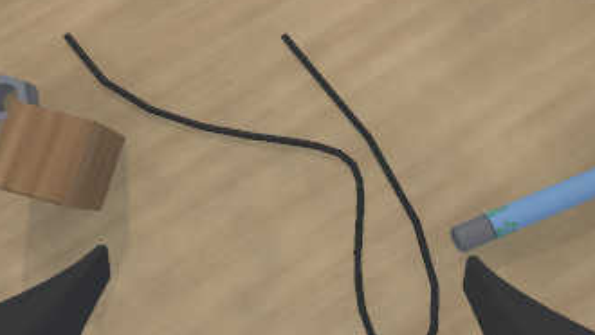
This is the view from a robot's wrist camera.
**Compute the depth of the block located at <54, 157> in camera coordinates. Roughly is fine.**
172mm

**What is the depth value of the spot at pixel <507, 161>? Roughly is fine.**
200mm

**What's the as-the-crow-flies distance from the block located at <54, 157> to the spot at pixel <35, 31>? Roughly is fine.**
79mm

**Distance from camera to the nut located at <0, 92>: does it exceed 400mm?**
no

